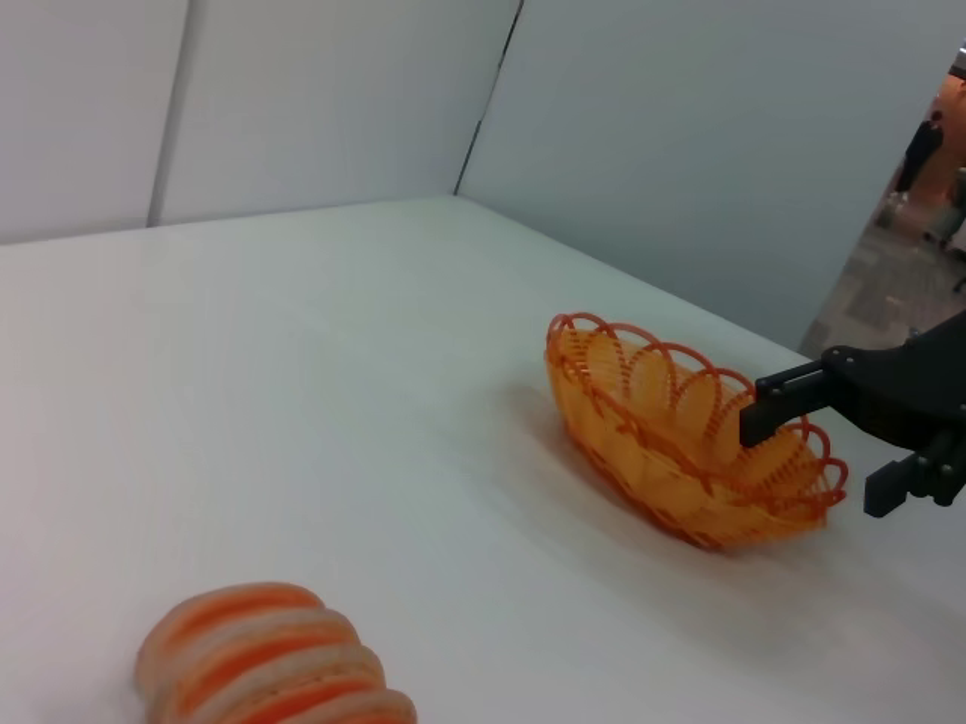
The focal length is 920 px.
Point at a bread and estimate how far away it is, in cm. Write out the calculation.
Location: (272, 655)
Edge pixels: (139, 653), (373, 653)
Apparent span = 373 - 139 = 234 px
Real span ≈ 6.0 cm
Depth = focal length · real span / apparent span = 920 · 6.0 / 234 = 23.6 cm
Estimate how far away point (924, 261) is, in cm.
459.9
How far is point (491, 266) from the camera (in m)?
0.74
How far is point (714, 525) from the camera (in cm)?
42.1
